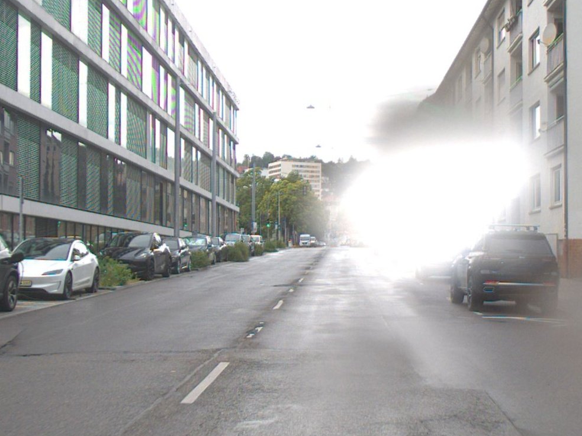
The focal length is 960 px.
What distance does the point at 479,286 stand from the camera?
20.8 meters

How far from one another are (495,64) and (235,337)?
35309mm

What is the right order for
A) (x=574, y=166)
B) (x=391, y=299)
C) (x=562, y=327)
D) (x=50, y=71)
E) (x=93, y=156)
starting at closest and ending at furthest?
(x=562, y=327)
(x=391, y=299)
(x=574, y=166)
(x=50, y=71)
(x=93, y=156)

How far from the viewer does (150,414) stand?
9.11 metres

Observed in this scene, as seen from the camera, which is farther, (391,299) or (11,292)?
(391,299)

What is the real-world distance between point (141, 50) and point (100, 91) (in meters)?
10.3

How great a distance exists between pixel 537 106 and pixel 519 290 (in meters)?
19.3

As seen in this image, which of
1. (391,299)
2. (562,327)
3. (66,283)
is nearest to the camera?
(562,327)

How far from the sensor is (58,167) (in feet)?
131

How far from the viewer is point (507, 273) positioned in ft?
67.3

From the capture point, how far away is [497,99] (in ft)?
157

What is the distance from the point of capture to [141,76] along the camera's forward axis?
5703 centimetres

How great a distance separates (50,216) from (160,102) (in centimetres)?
2540

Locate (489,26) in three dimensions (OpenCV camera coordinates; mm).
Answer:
(10173, -9336, 48455)

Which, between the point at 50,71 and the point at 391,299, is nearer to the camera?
the point at 391,299

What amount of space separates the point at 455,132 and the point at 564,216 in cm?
3245

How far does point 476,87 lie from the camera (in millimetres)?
55348

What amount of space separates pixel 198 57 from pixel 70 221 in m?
40.0

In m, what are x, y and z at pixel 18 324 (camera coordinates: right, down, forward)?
(-5.30, 1.98, 18.89)

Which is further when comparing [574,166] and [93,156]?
[93,156]

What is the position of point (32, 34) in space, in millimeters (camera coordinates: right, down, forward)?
(-9859, -6710, 37186)

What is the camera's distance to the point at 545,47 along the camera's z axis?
119 feet

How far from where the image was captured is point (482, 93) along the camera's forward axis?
173ft
